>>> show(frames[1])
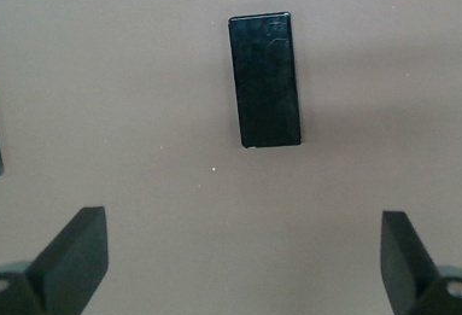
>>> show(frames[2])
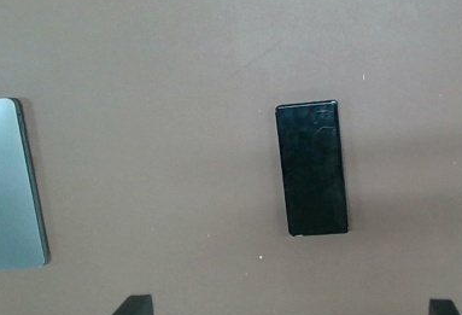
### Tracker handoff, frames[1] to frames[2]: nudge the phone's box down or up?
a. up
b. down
b

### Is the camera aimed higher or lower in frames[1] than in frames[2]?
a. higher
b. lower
b

